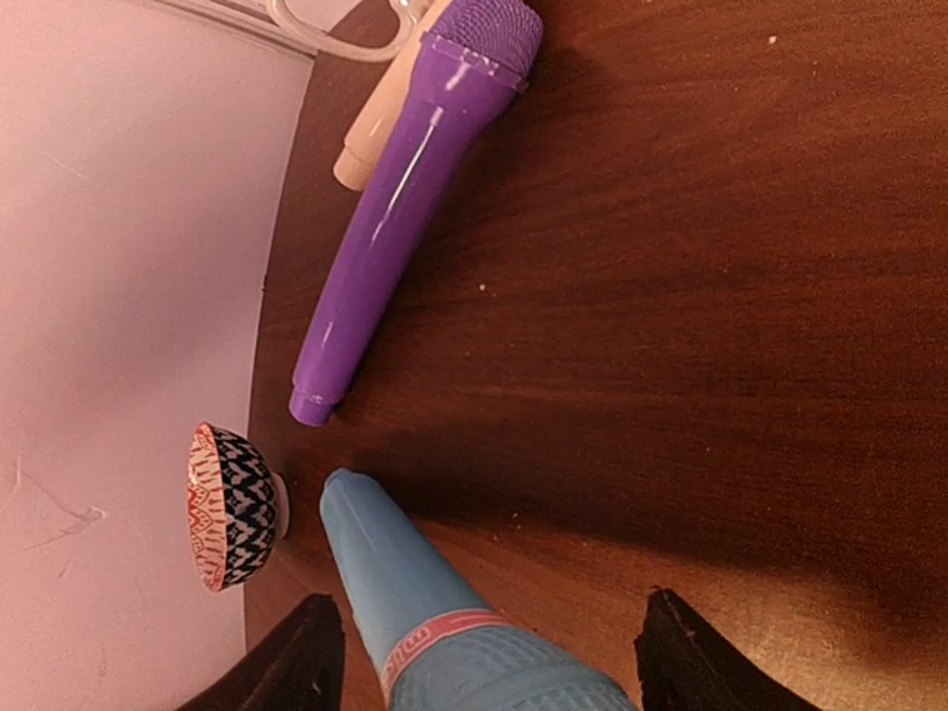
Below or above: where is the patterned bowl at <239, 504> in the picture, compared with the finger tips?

Above.

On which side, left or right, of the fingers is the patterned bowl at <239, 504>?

Left.

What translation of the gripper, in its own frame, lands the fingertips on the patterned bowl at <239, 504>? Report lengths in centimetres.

Left by 14 cm, down by 10 cm, forward by 14 cm.

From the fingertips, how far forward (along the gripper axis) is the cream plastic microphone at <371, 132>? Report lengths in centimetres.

20 cm.

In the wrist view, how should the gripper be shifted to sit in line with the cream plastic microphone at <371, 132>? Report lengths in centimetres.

Left by 6 cm, up by 10 cm.

